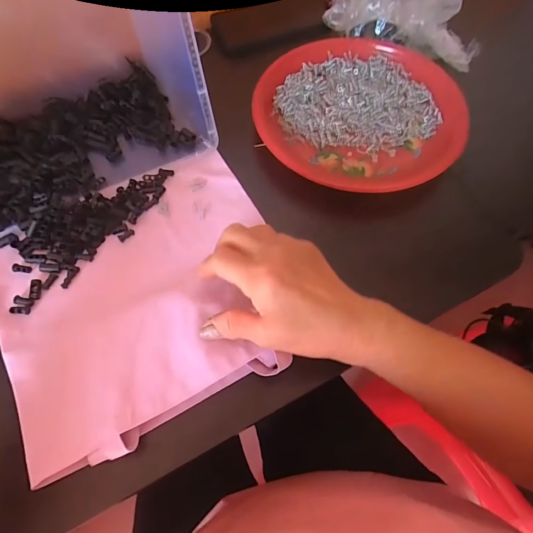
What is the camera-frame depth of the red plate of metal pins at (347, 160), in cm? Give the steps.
Edge pixels: (251, 115), (468, 115)
Actual size parallel to the image plane ≈ 25.2 cm
Apparent size = 468 − 251 = 217 px
Focal length ≈ 370 px
Distance = focal length × actual size / apparent size = 370 × 25.2 / 217 = 43.0 cm
